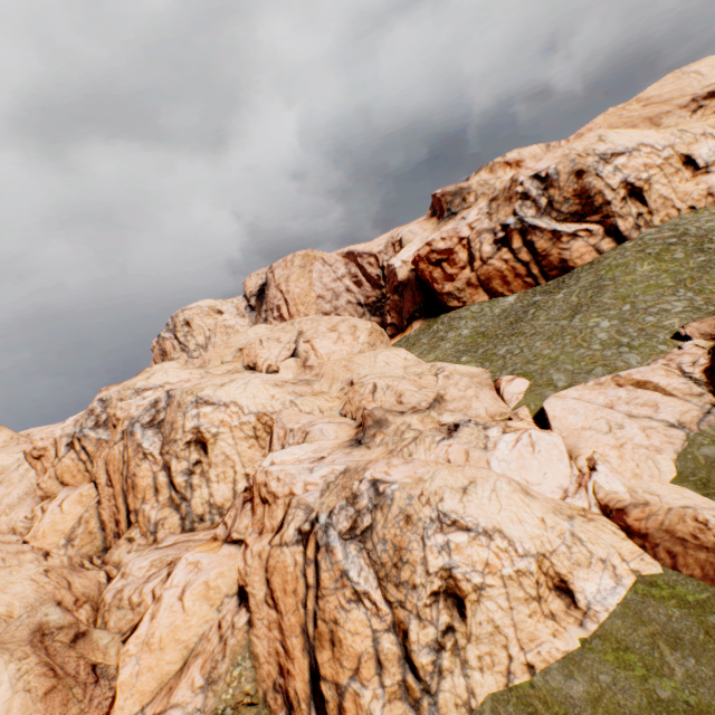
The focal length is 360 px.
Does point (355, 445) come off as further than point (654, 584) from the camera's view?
Yes

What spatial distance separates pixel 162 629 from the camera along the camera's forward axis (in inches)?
752

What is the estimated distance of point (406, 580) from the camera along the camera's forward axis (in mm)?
13641

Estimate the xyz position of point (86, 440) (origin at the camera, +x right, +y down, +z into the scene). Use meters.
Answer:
(-32.63, 10.03, 43.06)

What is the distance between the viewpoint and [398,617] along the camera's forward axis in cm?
1329

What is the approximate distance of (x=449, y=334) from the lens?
47.7 metres

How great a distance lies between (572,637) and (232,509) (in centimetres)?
2064

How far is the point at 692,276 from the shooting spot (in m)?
30.8

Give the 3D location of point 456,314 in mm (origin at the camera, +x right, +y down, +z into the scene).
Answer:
(13889, -6042, 50219)

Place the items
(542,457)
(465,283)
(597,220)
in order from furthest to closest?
(465,283)
(597,220)
(542,457)

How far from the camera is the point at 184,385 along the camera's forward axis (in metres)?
37.1

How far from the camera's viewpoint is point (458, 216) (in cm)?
6369

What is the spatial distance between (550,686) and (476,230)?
156ft

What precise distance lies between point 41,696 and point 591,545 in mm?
23240

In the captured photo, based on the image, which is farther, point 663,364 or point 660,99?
point 660,99

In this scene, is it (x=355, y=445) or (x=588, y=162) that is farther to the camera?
(x=588, y=162)

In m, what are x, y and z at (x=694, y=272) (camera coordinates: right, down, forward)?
(29.37, -7.45, 31.17)

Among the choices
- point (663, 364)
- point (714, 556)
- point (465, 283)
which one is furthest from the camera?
point (465, 283)

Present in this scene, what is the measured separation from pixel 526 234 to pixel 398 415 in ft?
102

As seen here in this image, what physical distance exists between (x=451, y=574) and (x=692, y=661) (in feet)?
24.1

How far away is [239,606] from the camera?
59.7 feet

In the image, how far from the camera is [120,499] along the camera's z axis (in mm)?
35031

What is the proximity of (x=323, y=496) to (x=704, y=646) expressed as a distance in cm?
1446
